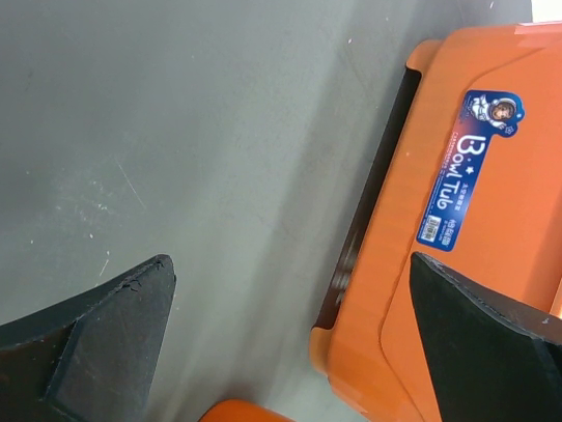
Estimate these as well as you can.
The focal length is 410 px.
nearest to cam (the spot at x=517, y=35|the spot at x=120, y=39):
the spot at x=120, y=39
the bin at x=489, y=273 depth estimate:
0.26 meters
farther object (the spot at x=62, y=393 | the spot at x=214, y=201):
the spot at x=214, y=201
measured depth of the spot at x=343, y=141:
0.31 meters
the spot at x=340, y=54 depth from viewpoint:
0.28 meters
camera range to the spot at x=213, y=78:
0.21 meters
